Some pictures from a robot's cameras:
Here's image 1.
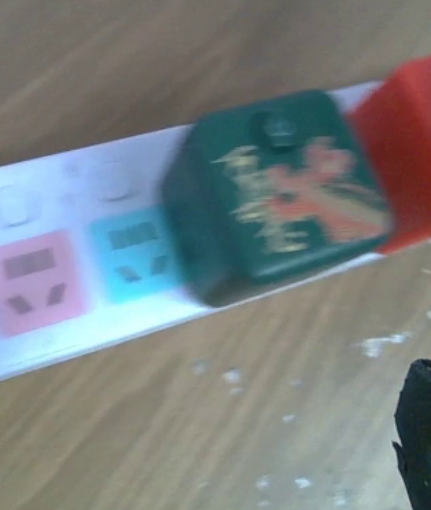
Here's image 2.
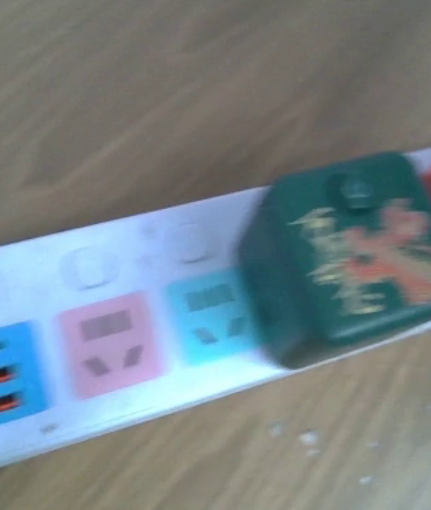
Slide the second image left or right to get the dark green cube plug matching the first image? Left
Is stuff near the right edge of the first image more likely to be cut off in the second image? Yes
